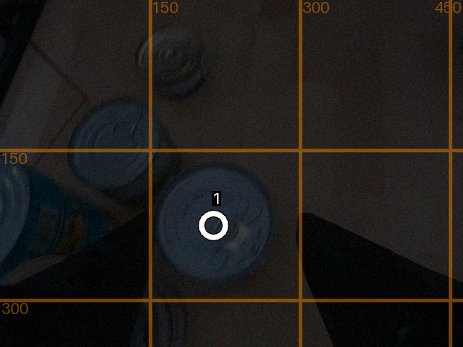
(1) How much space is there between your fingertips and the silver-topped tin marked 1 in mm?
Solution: Roughly 88 millimetres.
